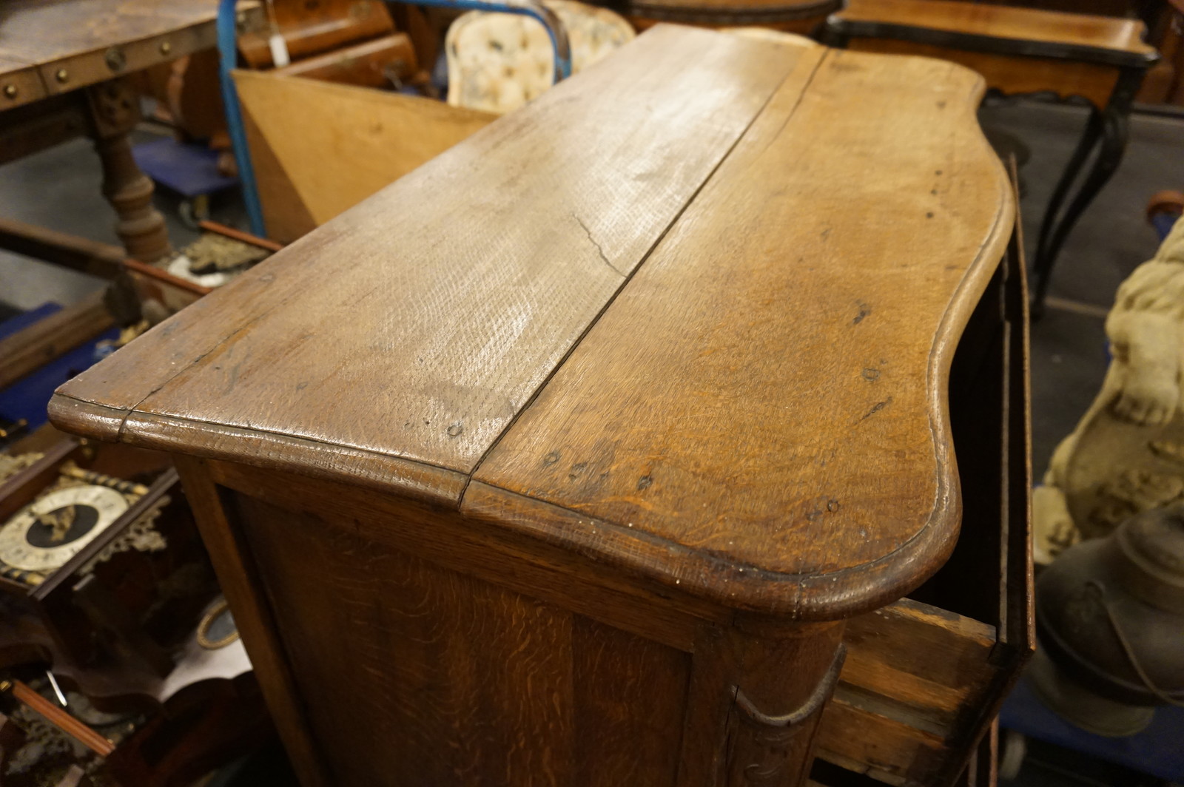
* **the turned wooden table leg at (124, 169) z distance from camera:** 1.95 metres
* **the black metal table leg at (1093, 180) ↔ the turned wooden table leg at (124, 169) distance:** 2.00 metres
